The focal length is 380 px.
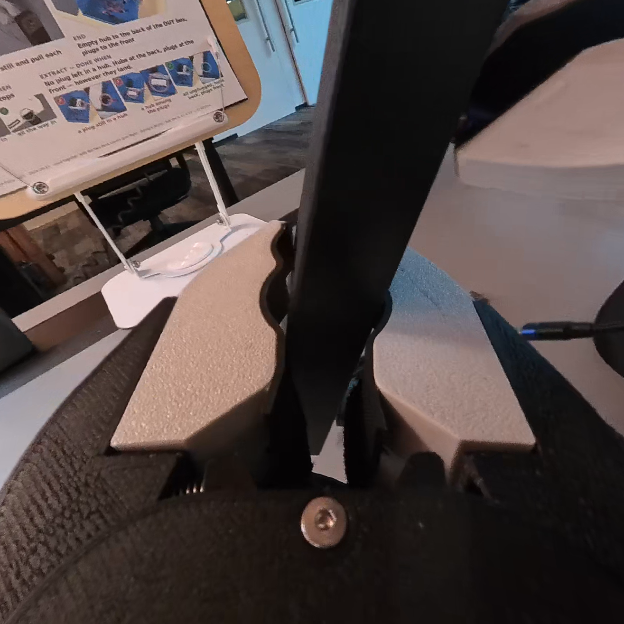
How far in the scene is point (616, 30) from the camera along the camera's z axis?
59mm

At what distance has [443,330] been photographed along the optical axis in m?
0.084

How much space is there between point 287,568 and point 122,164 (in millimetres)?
438

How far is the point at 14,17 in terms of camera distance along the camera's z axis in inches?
12.96

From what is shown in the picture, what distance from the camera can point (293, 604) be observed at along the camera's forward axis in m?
0.048

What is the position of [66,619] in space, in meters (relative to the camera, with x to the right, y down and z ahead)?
(-0.027, 0.033, 0.048)

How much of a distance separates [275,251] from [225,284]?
0.063 ft

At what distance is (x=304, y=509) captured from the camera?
0.055 meters

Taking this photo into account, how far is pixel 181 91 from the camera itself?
0.399m

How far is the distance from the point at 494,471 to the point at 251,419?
4.0 cm

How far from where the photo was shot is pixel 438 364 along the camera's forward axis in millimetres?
77

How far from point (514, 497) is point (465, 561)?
1.4 centimetres

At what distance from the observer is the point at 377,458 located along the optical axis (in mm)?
84

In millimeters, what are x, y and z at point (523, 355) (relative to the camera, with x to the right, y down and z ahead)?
(43, 8, 78)

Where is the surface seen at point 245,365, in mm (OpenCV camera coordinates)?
(-13, 10, 79)

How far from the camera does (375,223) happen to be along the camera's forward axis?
72mm
